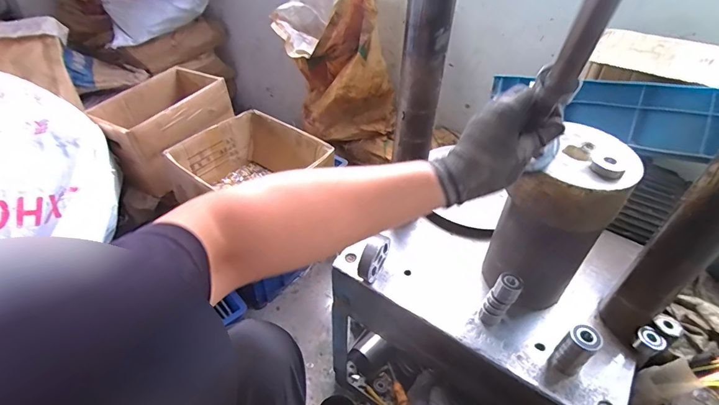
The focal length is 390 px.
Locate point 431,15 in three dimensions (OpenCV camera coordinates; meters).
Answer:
(0.095, -0.247, 0.520)

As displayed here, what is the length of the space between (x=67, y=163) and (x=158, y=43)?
78.9 cm

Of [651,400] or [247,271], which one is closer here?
[247,271]

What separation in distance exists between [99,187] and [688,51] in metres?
1.215

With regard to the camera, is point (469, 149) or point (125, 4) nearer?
point (469, 149)

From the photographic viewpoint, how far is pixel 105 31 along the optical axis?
1.552 metres

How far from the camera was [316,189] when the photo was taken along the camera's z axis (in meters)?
0.363

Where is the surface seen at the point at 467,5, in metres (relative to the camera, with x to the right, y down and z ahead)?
(0.296, -0.540, 1.084)

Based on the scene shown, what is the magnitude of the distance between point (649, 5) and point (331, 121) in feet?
2.858

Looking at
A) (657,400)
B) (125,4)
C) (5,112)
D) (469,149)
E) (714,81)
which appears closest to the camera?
(469,149)

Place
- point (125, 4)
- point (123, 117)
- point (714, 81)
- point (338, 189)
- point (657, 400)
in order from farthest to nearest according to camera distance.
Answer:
point (125, 4), point (123, 117), point (714, 81), point (657, 400), point (338, 189)

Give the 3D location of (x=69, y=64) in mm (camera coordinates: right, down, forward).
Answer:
(-1030, -488, 1400)

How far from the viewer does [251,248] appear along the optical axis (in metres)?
0.352

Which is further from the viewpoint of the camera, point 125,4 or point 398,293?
point 125,4

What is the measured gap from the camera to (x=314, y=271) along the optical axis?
1.233m

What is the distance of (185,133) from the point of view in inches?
41.07

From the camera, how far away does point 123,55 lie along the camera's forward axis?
145.0cm

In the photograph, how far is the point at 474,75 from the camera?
1156mm

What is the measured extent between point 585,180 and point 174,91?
1.126m

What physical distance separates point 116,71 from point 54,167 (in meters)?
0.755

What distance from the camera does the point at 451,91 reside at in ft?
3.936

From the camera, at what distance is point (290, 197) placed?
35.9 cm

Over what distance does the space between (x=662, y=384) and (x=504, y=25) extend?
0.885 metres
